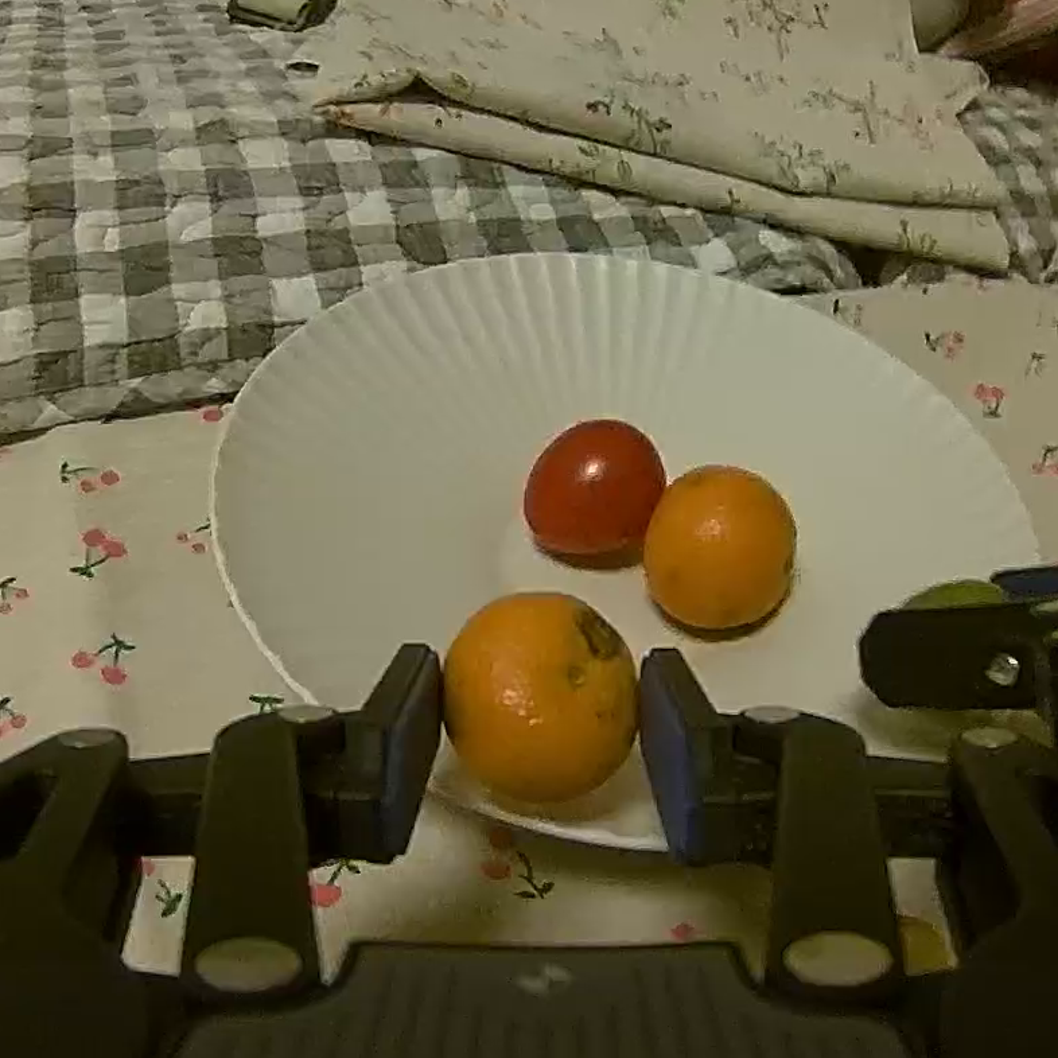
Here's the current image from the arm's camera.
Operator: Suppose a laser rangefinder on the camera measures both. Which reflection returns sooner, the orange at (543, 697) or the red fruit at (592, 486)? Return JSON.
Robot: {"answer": "the orange"}
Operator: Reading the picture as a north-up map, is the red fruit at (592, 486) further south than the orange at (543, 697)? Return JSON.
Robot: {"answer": "no"}
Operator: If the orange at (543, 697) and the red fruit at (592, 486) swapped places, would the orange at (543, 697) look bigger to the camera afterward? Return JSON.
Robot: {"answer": "no"}
